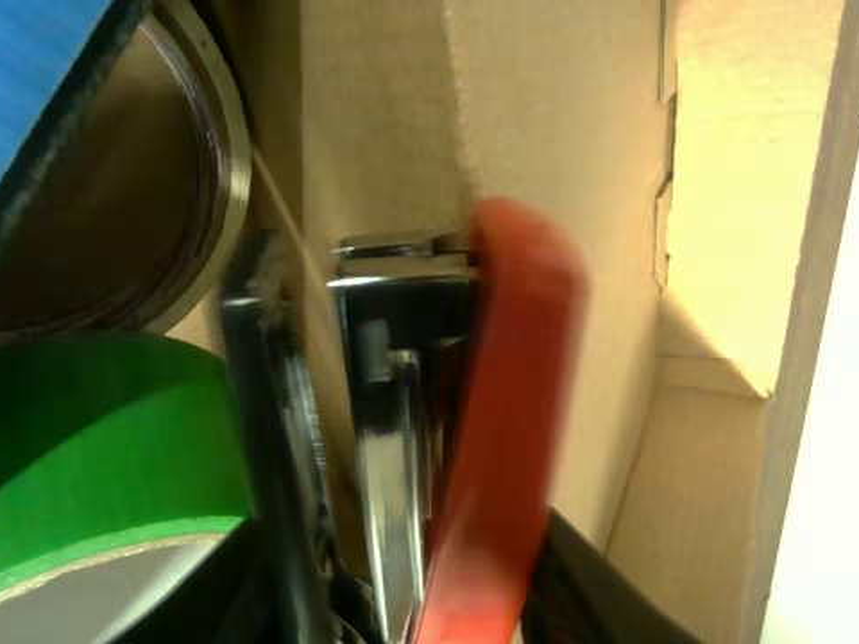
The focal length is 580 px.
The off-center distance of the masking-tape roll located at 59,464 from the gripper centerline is 2 inches to the left.
